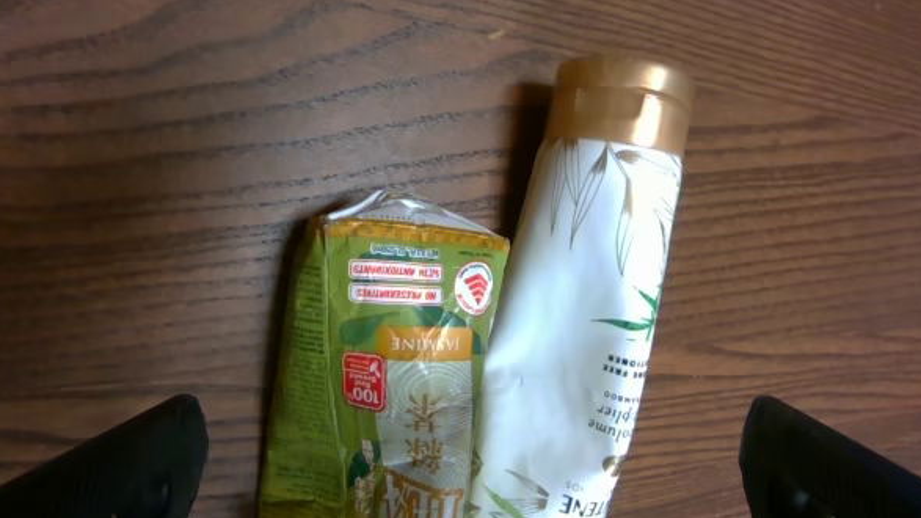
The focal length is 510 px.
For alignment with the green packet at pixel 402,264, what lateral step should the arm take? Report lengths in cm.
The arm's lateral step to align the jaws with the green packet at pixel 402,264 is 1.5 cm left.

by how far is the green packet at pixel 402,264 above or below the gripper axis in the wrist cam image
Report lengths in cm.
Seen from the wrist camera, the green packet at pixel 402,264 sits off the gripper axis vertically, at 1.0 cm up.

How far does the TCP still need to travel forward to reach the level of the green packet at pixel 402,264? Report lengths in cm.
The gripper's remaining advance to be level with the green packet at pixel 402,264 is 4.5 cm.

